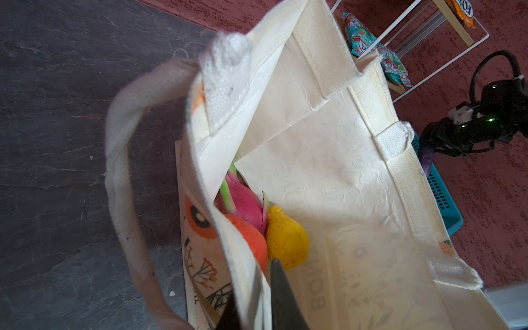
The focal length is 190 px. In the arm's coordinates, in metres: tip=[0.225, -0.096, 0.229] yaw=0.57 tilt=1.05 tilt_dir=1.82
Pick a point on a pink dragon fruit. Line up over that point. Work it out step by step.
Pink dragon fruit: at (242, 200)
Where the gripper would land: (185, 272)
Gap right in the picture ≈ 0.044 m
Gap up in the picture ≈ 0.078 m
Picture right, in the arm's axes = (cos(yaw), sin(yaw)) = (cos(0.57), sin(0.57)) = (0.842, 0.540)
Picture up, in the arm's axes = (-sin(yaw), cos(yaw)) = (-0.540, 0.842)
Move = gap right × picture right + gap up × picture up = 0.044 × (0.842, 0.540) + 0.078 × (-0.540, 0.842) = (-0.005, 0.089) m
New position = tip + move = (0.225, -0.096) + (-0.005, 0.089) = (0.220, -0.007) m
Length of the move = √((-0.005)² + 0.089²) = 0.089 m
Lined up to begin with (within 0.02 m)? 0.089 ≥ 0.02, so no
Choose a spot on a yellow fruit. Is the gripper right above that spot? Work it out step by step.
Yellow fruit: at (285, 237)
Where the gripper would land: (185, 272)
Gap right in the picture ≈ 0.106 m
Gap up in the picture ≈ 0.038 m
Picture right, in the arm's axes = (cos(yaw), sin(yaw)) = (cos(0.57), sin(0.57)) = (0.842, 0.540)
Picture up, in the arm's axes = (-sin(yaw), cos(yaw)) = (-0.540, 0.842)
Move = gap right × picture right + gap up × picture up = 0.106 × (0.842, 0.540) + 0.038 × (-0.540, 0.842) = (0.069, 0.089) m
New position = tip + move = (0.225, -0.096) + (0.069, 0.089) = (0.294, -0.007) m
Length of the move = √(0.069² + 0.089²) = 0.113 m
Lined up (within 0.02 m)? 0.113 ≥ 0.02, so no
